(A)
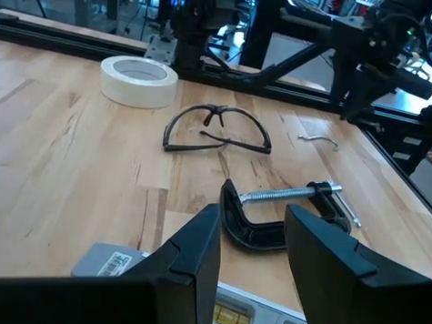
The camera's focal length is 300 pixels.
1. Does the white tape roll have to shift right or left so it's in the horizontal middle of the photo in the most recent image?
right
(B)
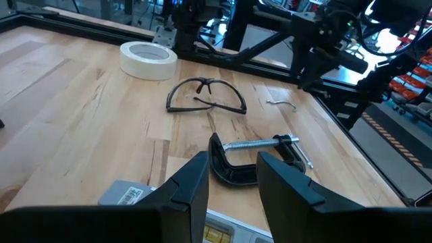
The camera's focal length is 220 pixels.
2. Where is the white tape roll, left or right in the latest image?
left
